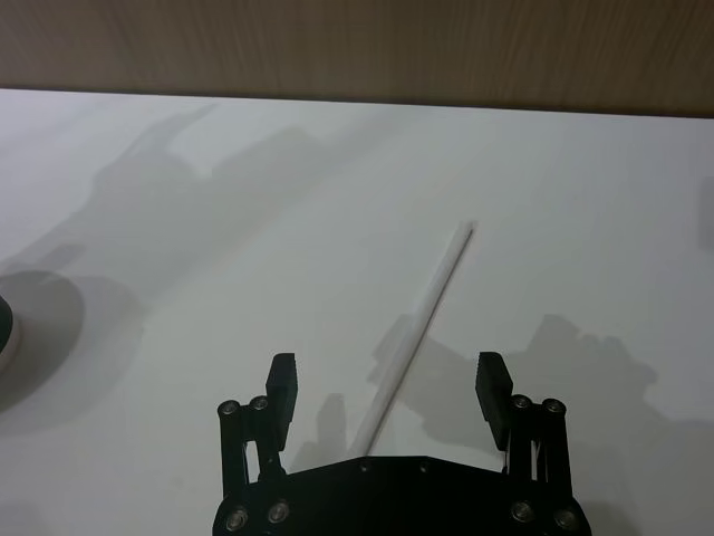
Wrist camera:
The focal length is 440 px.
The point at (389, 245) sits 27 centimetres from the camera.
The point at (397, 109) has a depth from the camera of 35 centimetres.
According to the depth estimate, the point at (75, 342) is 24 centimetres from the camera.
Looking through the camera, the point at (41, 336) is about 24 centimetres away.
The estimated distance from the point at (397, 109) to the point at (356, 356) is 22 centimetres.
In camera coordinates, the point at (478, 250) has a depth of 27 centimetres.
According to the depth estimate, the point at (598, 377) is 21 centimetres from the camera.
